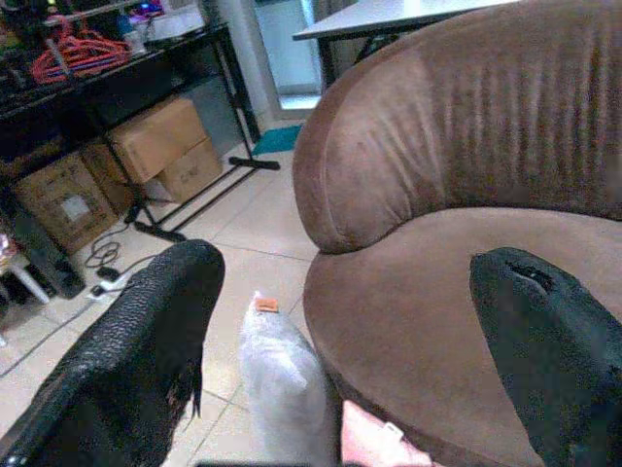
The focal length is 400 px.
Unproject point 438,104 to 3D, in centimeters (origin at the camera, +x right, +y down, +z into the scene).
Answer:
(25.1, -26.0, 79.4)

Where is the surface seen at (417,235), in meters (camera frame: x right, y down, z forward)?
(0.212, 0.005, 0.811)

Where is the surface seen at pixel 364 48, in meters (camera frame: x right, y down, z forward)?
(0.146, -0.534, 1.133)

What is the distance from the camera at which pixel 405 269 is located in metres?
0.717

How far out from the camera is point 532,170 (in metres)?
0.770

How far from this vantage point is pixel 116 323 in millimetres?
64

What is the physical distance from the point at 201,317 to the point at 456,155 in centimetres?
81.5

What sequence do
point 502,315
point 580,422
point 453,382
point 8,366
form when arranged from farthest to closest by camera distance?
point 8,366 > point 453,382 > point 502,315 > point 580,422

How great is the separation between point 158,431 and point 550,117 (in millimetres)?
843

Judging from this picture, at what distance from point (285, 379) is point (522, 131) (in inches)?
24.77

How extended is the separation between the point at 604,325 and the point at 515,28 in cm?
85.3

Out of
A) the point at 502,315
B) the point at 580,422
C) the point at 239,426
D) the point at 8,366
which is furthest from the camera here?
the point at 8,366

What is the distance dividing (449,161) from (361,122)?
0.687ft

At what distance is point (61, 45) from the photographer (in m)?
1.362

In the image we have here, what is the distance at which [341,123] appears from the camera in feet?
2.501

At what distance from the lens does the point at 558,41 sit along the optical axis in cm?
70.7

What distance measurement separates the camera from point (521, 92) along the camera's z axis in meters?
0.740

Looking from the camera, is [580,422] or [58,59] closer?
[580,422]

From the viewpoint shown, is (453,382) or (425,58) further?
(425,58)

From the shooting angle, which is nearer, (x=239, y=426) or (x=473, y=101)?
(x=473, y=101)

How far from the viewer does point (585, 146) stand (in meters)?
0.709

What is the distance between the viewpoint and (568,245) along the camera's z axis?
686 millimetres

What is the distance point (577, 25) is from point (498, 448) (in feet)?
2.325
